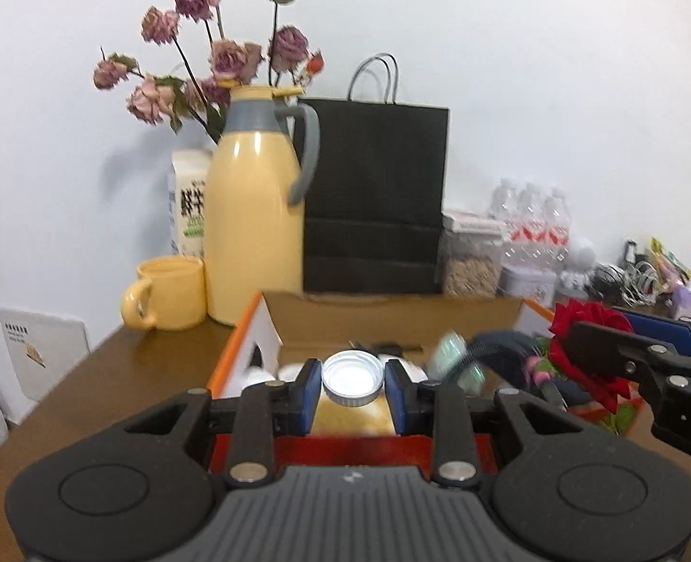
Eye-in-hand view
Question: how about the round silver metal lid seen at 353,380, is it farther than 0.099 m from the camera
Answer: Yep

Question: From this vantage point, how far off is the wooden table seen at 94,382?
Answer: 0.296 m

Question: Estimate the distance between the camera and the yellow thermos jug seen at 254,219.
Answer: 0.426 m

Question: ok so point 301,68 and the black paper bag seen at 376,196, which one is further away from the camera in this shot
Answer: The black paper bag seen at 376,196

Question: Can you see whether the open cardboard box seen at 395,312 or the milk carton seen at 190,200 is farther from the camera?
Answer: The milk carton

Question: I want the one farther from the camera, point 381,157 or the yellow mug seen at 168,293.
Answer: Point 381,157

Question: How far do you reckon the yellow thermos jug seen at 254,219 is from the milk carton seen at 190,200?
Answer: 0.146 m

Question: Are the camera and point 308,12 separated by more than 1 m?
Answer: Nope

